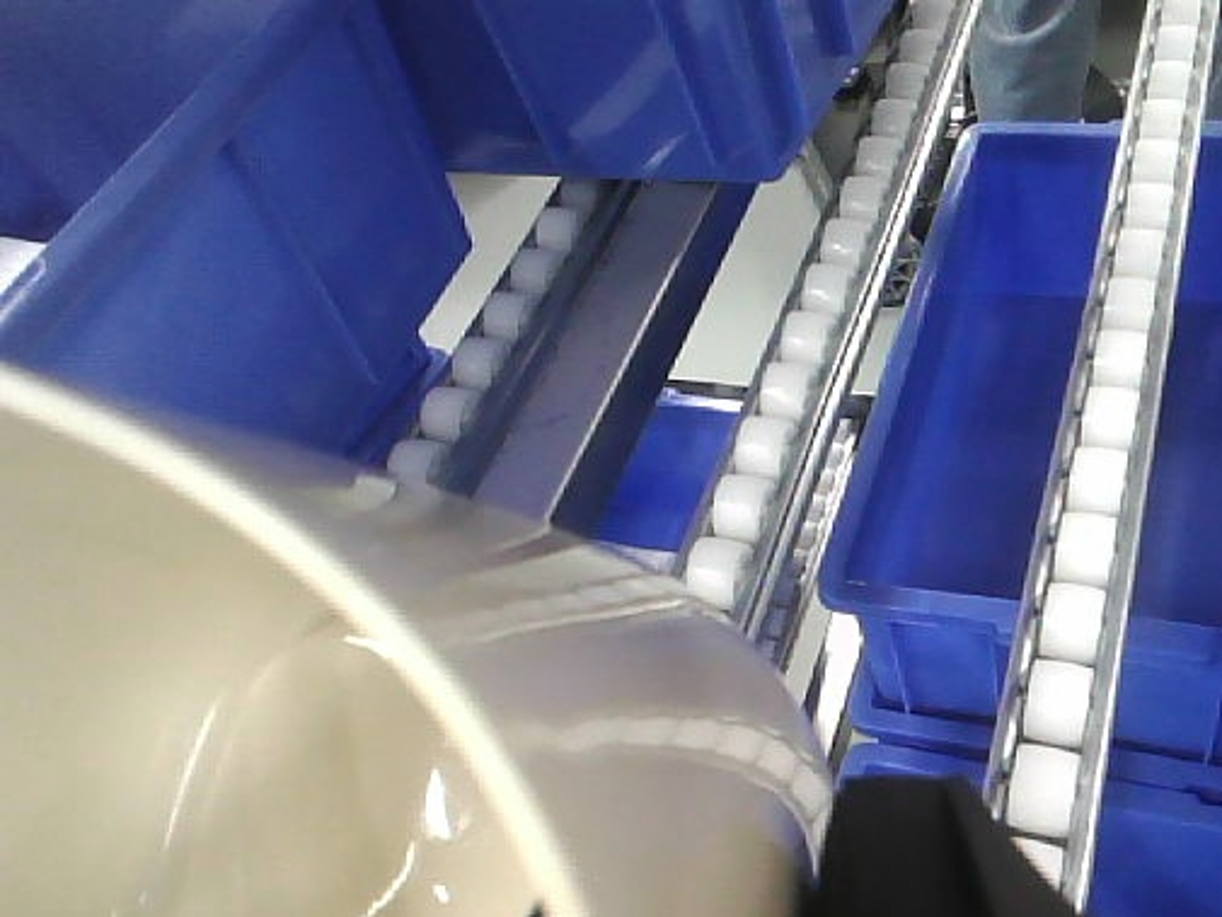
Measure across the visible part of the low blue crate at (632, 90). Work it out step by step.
Actual span ≈ 20.8 cm
Opposite edges: (417, 90), (833, 90)
Span in pixels = 833 - 417 = 416 px
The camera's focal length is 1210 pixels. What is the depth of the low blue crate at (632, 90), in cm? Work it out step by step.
Depth = focal length * actual span / span in pixels = 1210 * 20.8 / 416 = 60.5 cm
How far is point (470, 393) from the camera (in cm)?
59.7
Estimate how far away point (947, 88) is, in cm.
71.1
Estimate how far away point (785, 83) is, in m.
0.57
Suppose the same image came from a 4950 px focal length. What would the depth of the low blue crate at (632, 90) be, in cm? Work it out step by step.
Depth = focal length * actual span / span in pixels = 4950 * 20.8 / 416 = 247.5 cm
